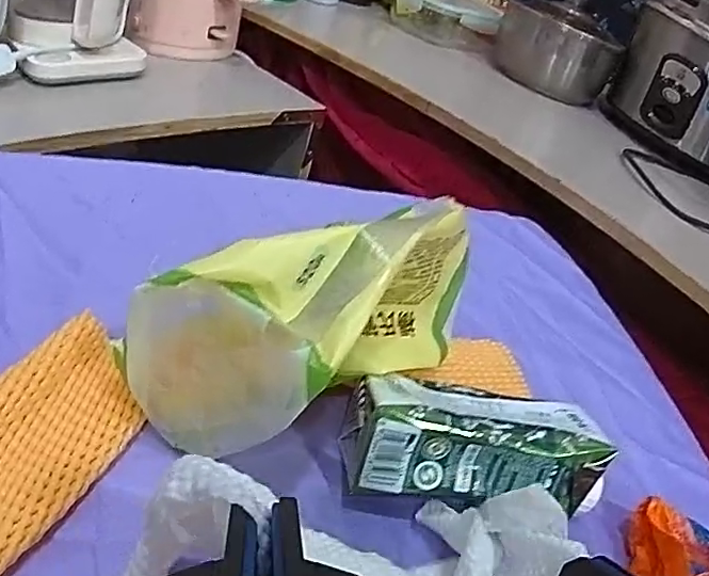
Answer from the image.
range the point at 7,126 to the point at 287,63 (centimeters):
41
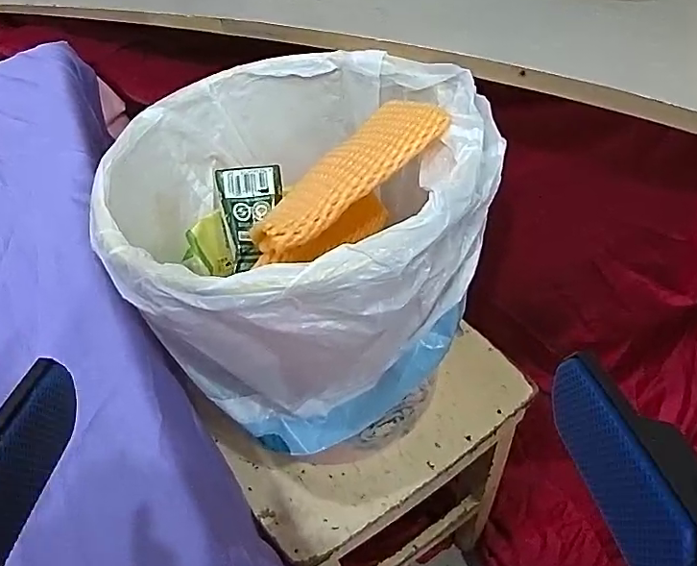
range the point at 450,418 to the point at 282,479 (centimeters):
15
